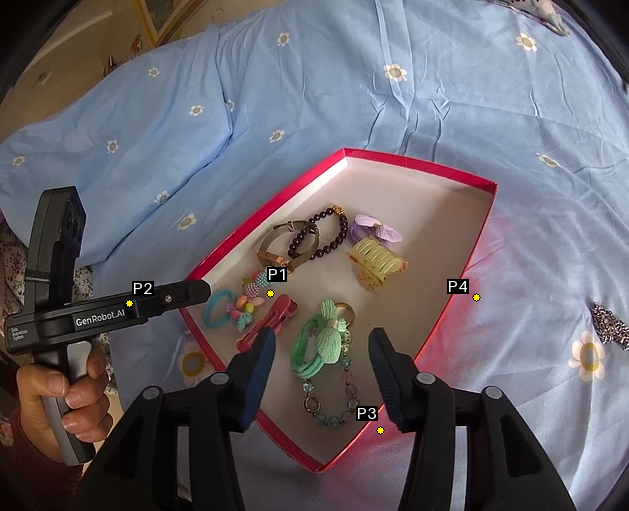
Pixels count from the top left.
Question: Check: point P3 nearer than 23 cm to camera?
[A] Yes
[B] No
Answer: A

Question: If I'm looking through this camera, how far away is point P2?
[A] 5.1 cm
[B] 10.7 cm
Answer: B

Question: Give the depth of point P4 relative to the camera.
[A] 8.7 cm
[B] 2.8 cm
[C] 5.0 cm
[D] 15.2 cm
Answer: D

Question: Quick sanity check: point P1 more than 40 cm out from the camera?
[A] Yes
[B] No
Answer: B

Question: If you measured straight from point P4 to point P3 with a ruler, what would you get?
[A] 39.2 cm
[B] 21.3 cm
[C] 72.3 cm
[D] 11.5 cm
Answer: D

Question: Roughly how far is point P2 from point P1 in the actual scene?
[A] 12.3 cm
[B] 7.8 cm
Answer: A

